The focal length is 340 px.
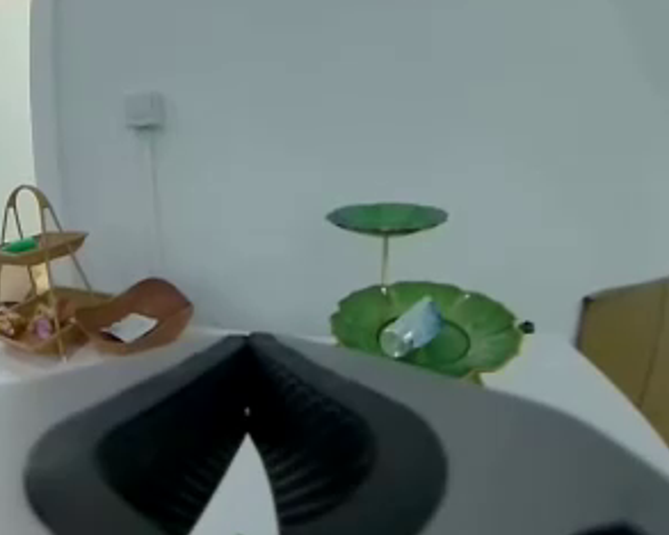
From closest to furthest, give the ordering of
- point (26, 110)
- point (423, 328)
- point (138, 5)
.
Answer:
point (423, 328), point (138, 5), point (26, 110)

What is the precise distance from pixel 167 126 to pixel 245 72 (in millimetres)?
230

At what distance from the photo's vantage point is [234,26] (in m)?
0.611

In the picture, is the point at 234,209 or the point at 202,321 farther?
the point at 202,321

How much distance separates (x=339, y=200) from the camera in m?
0.760

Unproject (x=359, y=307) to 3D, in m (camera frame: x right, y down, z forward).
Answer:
(0.031, 0.049, 0.444)

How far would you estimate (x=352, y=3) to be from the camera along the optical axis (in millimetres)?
608

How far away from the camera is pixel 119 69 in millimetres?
630

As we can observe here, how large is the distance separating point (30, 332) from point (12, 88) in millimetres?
1160

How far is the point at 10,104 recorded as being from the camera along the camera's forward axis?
35.98 inches

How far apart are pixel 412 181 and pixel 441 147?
10.0cm

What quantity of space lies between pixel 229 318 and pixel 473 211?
0.631m

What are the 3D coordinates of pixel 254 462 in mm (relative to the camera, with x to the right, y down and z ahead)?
(-89, 251, 428)

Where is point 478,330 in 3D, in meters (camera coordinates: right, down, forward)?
(0.163, 0.075, 0.406)

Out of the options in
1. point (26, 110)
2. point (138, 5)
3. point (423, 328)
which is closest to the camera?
point (423, 328)

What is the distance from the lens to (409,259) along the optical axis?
0.814 meters

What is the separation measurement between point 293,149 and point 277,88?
0.143 m

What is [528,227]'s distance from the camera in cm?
80.1

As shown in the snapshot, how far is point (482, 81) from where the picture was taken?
68.2 cm

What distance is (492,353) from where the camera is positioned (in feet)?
1.163

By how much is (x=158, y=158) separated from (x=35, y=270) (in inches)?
19.45

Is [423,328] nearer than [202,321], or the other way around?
[423,328]

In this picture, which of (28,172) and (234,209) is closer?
(234,209)
